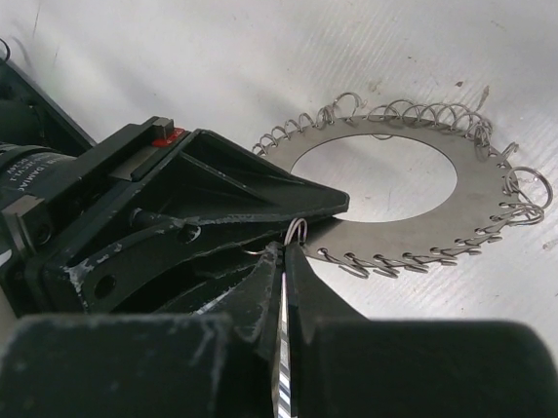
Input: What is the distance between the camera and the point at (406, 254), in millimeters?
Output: 151
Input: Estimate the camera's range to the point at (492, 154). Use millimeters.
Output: 212
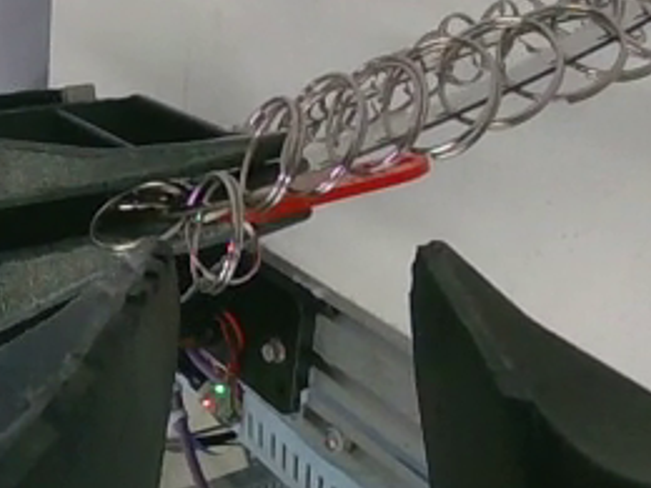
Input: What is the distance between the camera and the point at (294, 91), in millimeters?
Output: 489
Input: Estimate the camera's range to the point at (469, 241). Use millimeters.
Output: 408
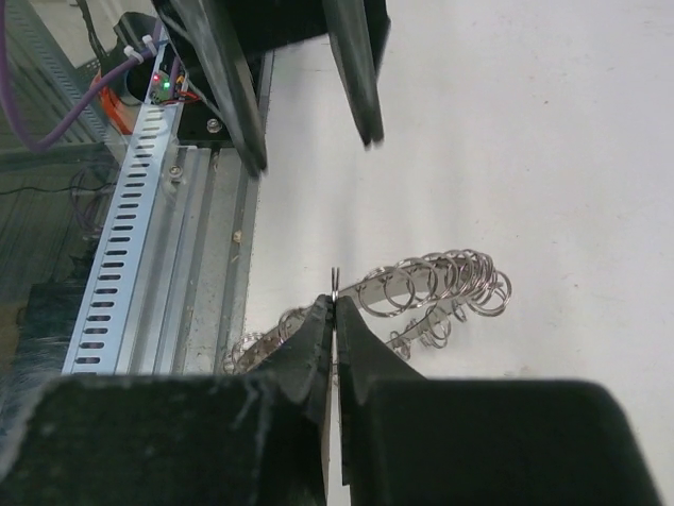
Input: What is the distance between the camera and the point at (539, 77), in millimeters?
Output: 419
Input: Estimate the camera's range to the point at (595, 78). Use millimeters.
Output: 417
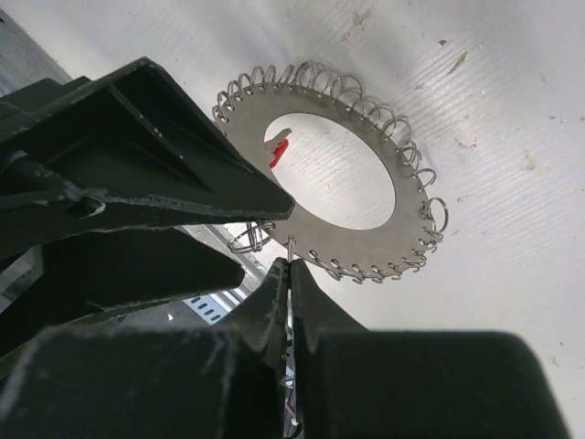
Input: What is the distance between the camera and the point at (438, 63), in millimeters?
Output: 225
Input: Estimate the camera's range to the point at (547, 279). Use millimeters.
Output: 288
